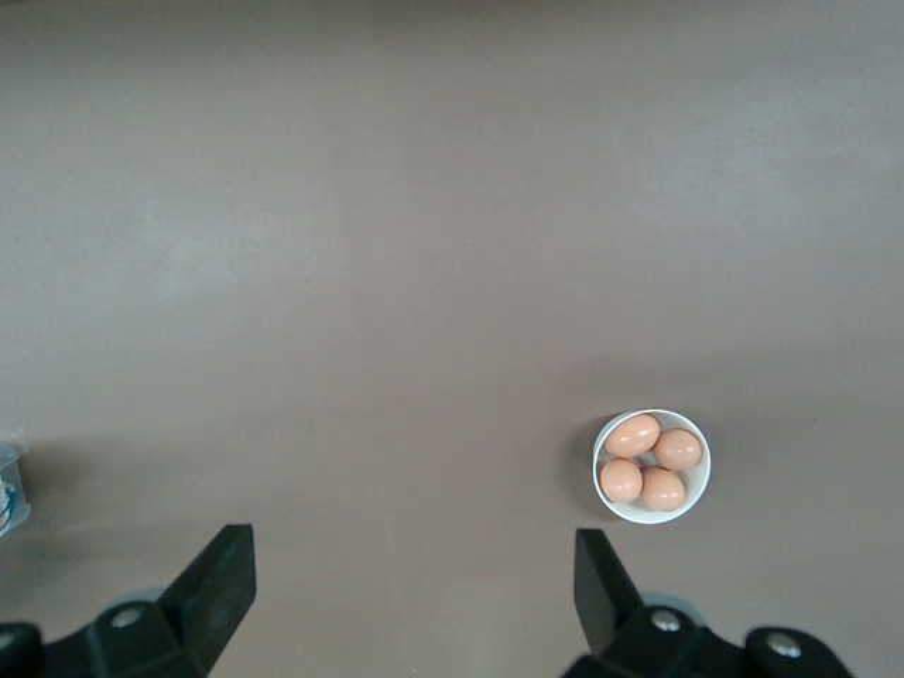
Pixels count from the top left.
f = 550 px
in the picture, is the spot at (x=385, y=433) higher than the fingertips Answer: yes
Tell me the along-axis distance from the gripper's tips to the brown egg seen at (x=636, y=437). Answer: 368 millimetres
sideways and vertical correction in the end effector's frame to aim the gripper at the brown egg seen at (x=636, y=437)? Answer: 193 millimetres right, 79 millimetres down
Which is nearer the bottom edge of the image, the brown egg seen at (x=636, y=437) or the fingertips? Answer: the fingertips
